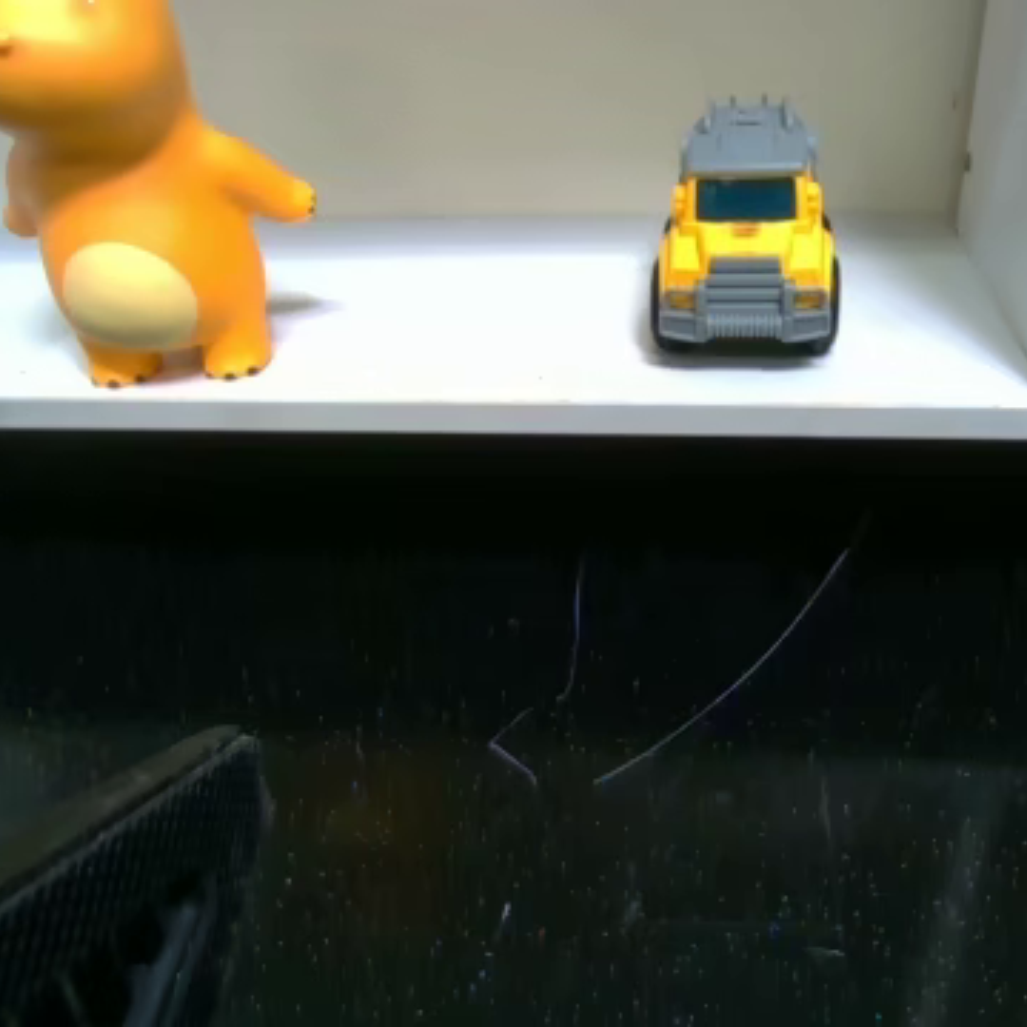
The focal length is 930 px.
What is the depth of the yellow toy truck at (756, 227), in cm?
31.0
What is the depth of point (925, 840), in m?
0.269
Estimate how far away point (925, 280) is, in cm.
37.4
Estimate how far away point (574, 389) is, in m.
0.297
